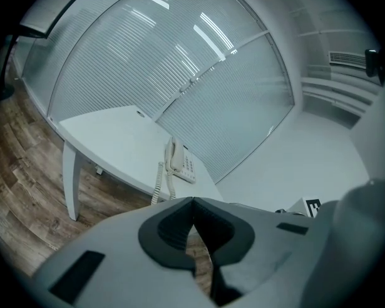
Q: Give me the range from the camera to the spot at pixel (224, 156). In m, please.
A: Approximately 1.099 m.
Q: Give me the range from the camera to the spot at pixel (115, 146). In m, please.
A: Approximately 0.231 m.
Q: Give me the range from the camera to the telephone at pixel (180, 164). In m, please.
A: Approximately 0.374 m.
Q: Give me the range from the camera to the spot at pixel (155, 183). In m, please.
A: Approximately 0.262 m.
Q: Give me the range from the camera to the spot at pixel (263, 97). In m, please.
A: Approximately 0.809 m.
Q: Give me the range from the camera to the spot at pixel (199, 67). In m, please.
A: Approximately 0.583 m.
